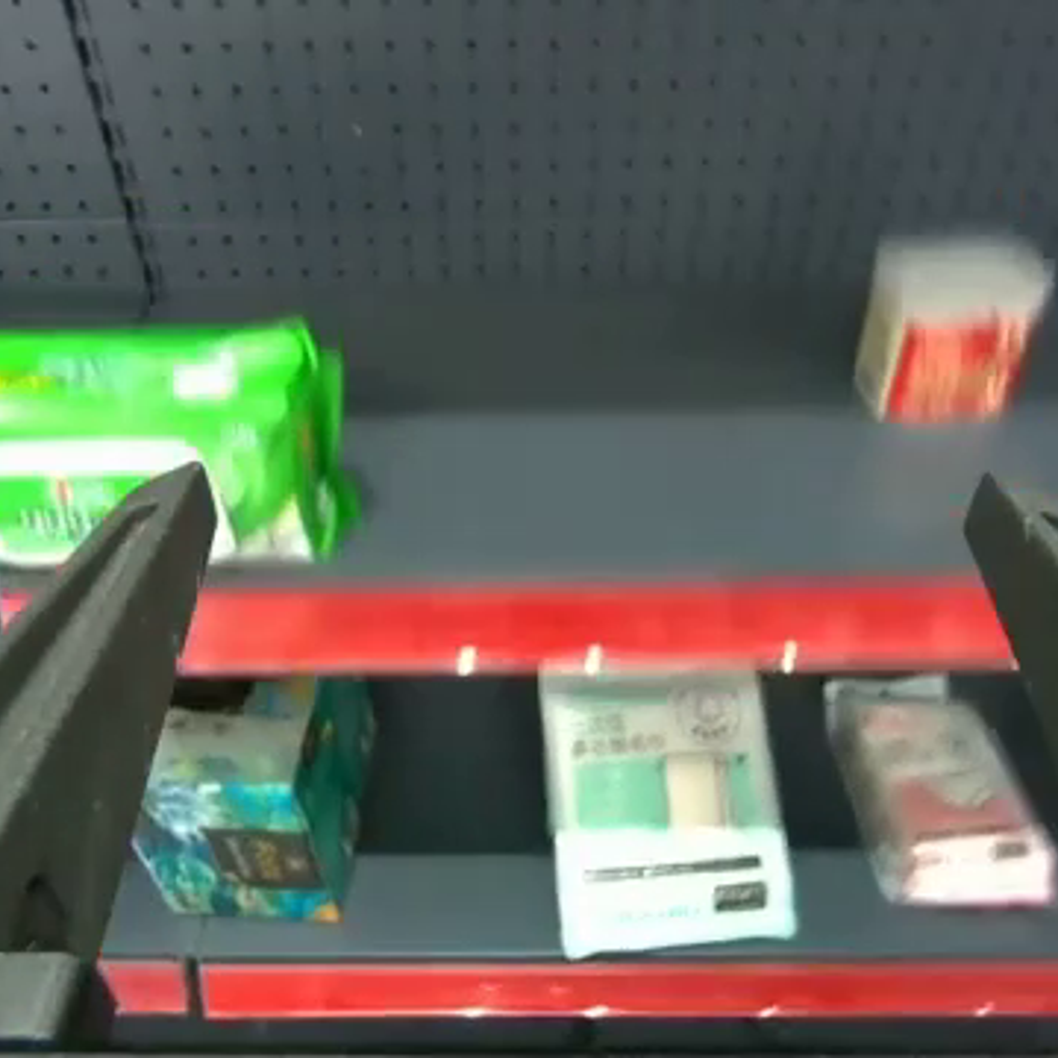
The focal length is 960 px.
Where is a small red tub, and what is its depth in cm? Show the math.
Location: (953, 324)
Endpoints: (953, 236), (953, 421)
Span in the image = 421 − 236 = 185 px
Physical span ≈ 10.0 cm
Depth = focal length × physical span ÷ span in the image = 960 × 10.0 ÷ 185 = 51.9 cm
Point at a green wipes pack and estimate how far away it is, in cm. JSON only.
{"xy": [89, 442], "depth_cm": 39.8}
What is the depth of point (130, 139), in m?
0.628
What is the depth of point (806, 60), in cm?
59.4
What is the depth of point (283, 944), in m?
0.763
